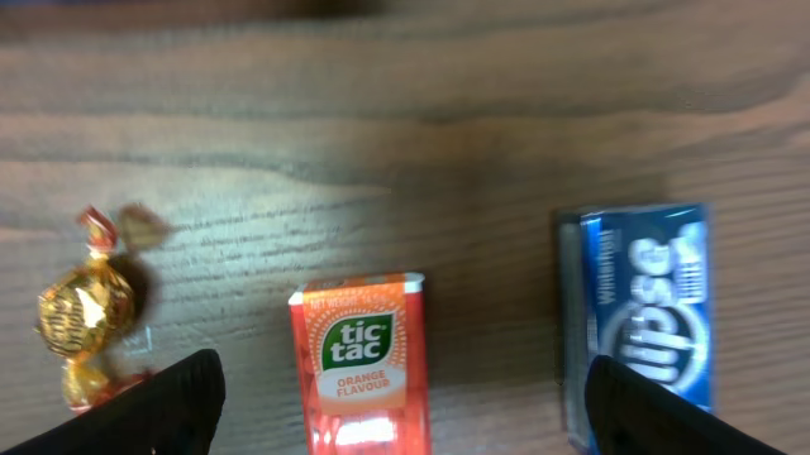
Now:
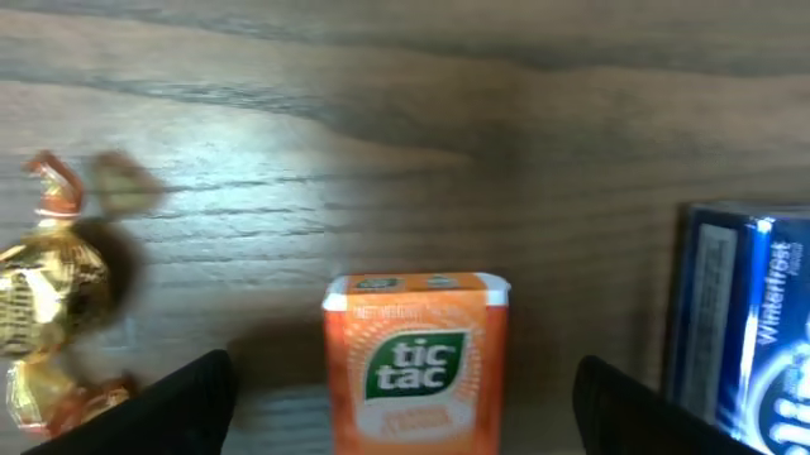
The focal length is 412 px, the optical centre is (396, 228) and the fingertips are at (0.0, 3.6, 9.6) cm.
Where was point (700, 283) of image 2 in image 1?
[566, 267]
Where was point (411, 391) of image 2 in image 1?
[356, 361]
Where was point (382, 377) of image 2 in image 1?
[334, 352]
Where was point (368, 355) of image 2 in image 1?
[323, 336]
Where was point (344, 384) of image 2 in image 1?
[307, 359]
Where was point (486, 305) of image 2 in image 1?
[405, 292]
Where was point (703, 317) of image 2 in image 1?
[570, 292]
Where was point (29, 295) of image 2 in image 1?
[81, 308]
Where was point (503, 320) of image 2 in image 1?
[419, 303]
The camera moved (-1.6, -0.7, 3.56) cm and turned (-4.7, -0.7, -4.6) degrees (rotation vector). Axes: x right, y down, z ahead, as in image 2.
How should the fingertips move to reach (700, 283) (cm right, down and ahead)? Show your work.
Same point in image 1: (566, 267)
Lens distortion: small
With the camera's turn undone = (566, 267) rotated by (4.7, 0.7, 4.6) degrees = (569, 247)
Parallax in x = 569 - 700 = -131 px
Pixels from centre = 569 - 396 = 173 px
Depth = (focal length · move right - pixels from centre · move ahead) / parallax = (412 · (-1.6) - 173 · 3.56) / (-131) = (-659.2 - 615.88) / (-131) = -1275.08 / (-131) = 9.7 cm
Right of the camera = (x - centre x) · depth / focal length = (700 - 396) · 9.7 / 412 = 7.2 cm
Down from the camera = (y - centre y) · depth / focal length = (283 - 228) · 9.7 / 412 = 1.3 cm
Offset = (right, down, depth) - fingertips = (7.2, 1.3, 9.7) - (0.0, 3.6, 9.6) = (7.2, -2.3, 0.1) cm
Between the fingers? no
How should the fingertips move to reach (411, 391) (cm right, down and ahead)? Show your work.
Same point in image 1: (356, 361)
Lens distortion: small
With the camera's turn undone = (356, 361) rotated by (4.7, 0.7, 4.6) degrees = (353, 321)
Parallax in y = 321 - 391 = -70 px
Pixels from centre = 321 - 228 = 93 px
Depth = (focal length · move down - pixels from centre · move ahead) / parallax = (412 · (-0.7) - 93 · 3.56) / (-70) = (-288.4 - 331.08) / (-70) = -619.48 / (-70) = 8.8 cm
Right of the camera = (x - centre x) · depth / focal length = (411 - 396) · 8.8 / 412 = 0.3 cm
Down from the camera = (y - centre y) · depth / focal length = (391 - 228) · 8.8 / 412 = 3.5 cm
Offset = (right, down, depth) - fingertips = (0.3, 3.5, 8.8) - (0.0, 3.6, 9.6) = (0.3, -0.1, -0.8) cm
Between the fingers? yes
